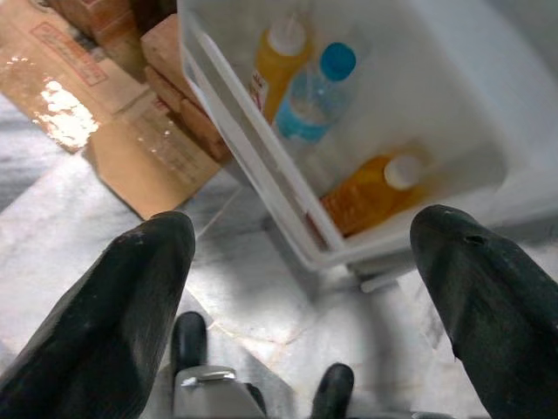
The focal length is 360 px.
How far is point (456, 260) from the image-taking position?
3.07 inches

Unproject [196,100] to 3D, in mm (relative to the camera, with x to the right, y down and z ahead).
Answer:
(-143, -185, 619)

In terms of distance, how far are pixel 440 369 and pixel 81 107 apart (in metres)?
0.909

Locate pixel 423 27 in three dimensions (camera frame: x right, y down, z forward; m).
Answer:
(0.095, -0.117, 0.231)

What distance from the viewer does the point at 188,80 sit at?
0.482 meters

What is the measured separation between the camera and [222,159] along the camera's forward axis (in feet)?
2.376

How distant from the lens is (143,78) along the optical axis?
0.745 meters

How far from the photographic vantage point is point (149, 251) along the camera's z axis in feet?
0.237

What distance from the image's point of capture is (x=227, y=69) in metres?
0.374

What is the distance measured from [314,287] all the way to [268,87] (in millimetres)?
441

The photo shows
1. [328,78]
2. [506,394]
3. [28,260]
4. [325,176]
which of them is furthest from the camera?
[28,260]

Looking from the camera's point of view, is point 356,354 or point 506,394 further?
point 356,354

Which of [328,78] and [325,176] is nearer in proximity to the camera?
[328,78]

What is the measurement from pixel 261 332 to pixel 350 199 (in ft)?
1.271

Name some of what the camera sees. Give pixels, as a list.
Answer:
- blue-capped water bottle (314,97)

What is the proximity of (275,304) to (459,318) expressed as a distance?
0.636 meters

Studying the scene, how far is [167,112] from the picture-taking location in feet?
2.406

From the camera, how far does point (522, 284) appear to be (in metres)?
0.063
